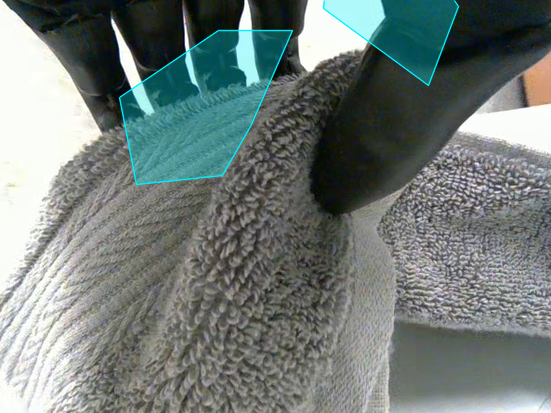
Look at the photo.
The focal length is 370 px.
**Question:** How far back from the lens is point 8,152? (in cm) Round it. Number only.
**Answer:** 50

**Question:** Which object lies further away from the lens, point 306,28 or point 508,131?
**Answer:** point 306,28

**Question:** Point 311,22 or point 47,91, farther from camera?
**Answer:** point 311,22

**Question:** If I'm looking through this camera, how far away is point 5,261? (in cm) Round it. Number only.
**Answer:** 50

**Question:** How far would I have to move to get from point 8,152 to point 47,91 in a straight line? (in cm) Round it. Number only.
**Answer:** 10

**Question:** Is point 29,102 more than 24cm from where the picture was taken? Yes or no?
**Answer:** yes

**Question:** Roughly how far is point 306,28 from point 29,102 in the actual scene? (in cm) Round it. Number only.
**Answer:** 52

